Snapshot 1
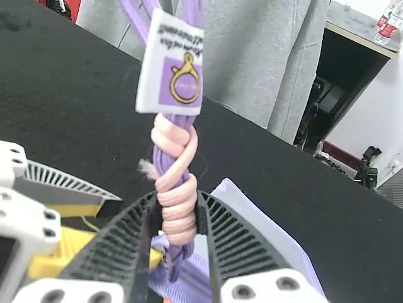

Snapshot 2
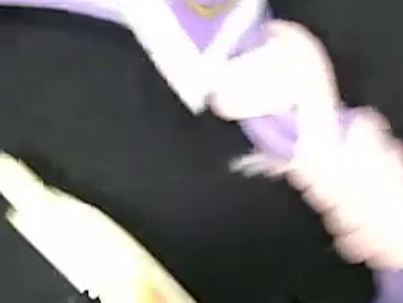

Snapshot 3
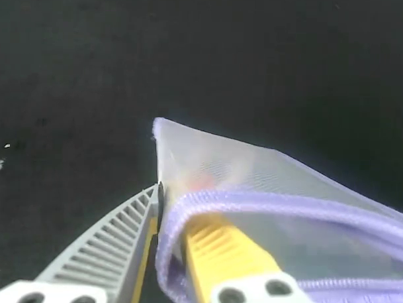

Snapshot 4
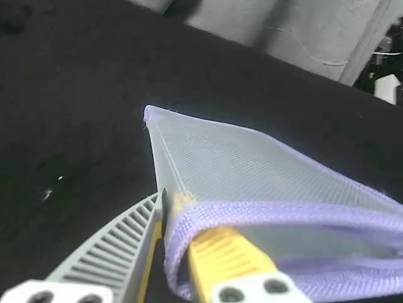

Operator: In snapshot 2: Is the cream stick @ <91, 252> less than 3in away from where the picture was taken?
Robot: nope
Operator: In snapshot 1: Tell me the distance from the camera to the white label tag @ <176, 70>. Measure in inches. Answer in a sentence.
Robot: The camera sees the white label tag @ <176, 70> at a depth of 3.8in.
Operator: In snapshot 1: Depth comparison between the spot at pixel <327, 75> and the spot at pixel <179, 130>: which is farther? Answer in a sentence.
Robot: Between the spot at pixel <179, 130> and the spot at pixel <327, 75>, the one that lies farther from the camera is the spot at pixel <327, 75>.
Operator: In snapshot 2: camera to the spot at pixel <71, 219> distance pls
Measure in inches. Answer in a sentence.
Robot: The spot at pixel <71, 219> appears at a camera distance of 5.0in.
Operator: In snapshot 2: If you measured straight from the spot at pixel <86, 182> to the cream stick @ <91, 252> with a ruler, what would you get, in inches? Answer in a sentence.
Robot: The spot at pixel <86, 182> and the cream stick @ <91, 252> are 0.5in apart.
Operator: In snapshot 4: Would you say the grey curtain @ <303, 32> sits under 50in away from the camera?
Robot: yep
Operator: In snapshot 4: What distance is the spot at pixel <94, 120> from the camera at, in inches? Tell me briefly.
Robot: The spot at pixel <94, 120> sits 13.8in from the camera.
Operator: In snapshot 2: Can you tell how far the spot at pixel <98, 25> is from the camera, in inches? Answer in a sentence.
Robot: The distance between the lens and the spot at pixel <98, 25> is 4.7in.
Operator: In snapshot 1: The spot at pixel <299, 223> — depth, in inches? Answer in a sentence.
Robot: The distance between the lens and the spot at pixel <299, 223> is 13.5in.
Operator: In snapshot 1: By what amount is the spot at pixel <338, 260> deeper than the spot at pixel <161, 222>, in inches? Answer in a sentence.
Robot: Compared with the spot at pixel <161, 222>, the spot at pixel <338, 260> is farther from the lens by 7.7in.
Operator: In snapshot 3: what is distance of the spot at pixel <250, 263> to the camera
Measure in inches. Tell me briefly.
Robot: The depth of the spot at pixel <250, 263> is 3.4in.
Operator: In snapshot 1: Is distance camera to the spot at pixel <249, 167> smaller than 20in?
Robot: yep
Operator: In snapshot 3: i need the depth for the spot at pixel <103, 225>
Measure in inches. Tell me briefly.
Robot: The scene depth at the spot at pixel <103, 225> is 4.1in.
